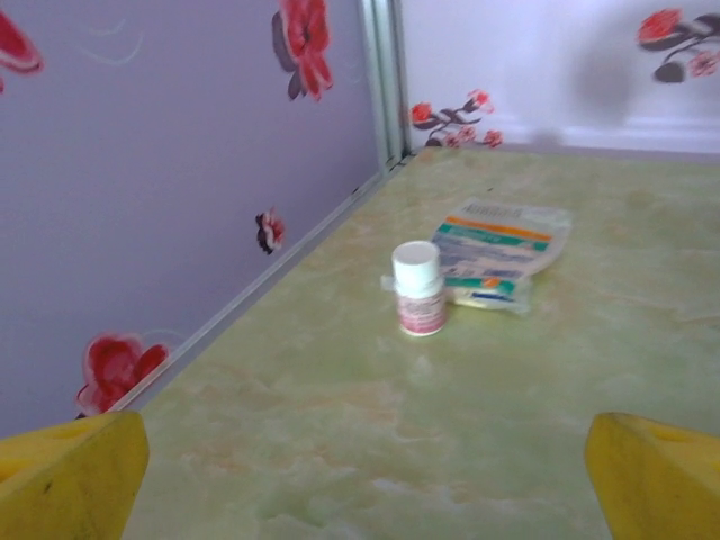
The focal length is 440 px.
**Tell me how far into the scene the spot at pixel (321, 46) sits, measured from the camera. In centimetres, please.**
approx. 42.7 cm

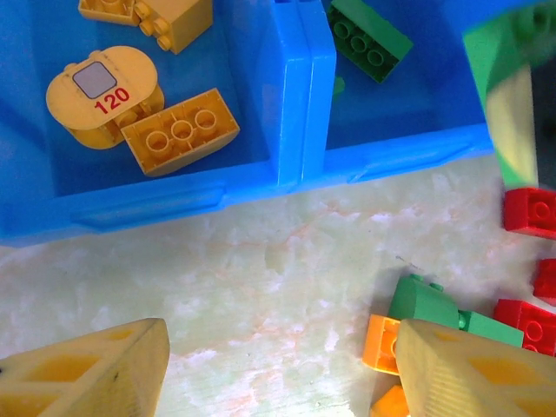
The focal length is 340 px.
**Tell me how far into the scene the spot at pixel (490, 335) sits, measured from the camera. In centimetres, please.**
approx. 21.0 cm

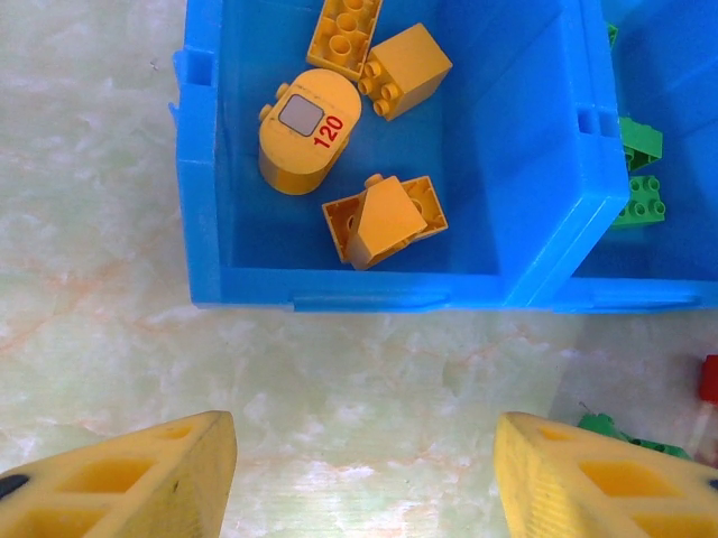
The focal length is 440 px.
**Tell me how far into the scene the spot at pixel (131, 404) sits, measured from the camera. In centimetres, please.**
approx. 21.1 cm

